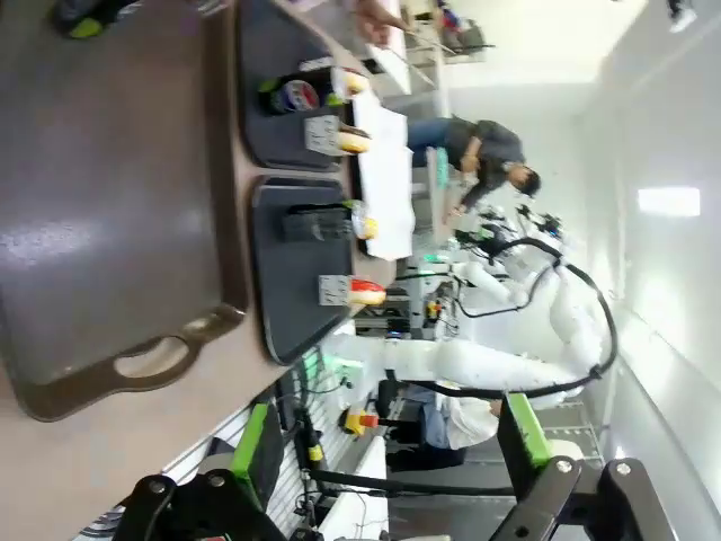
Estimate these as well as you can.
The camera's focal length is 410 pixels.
Question: Need depth of point (14,366) from the camera.
(a) 3 cm
(b) 21 cm
(c) 6 cm
(d) 11 cm
Answer: b

Question: Out of point (104,250) and point (395,318), which is closer in?
(a) point (104,250)
(b) point (395,318)
Answer: a

Question: I'm wondering how far point (286,126) is from point (258,209).
(a) 14 cm
(b) 8 cm
Answer: a

Question: Quick one: depth of point (334,285)?
(a) 29 cm
(b) 46 cm
(c) 18 cm
(d) 73 cm
Answer: d

Question: What's the spatial distance between point (14,366) and point (334,285)?
(a) 12 cm
(b) 6 cm
(c) 56 cm
(d) 26 cm
Answer: c

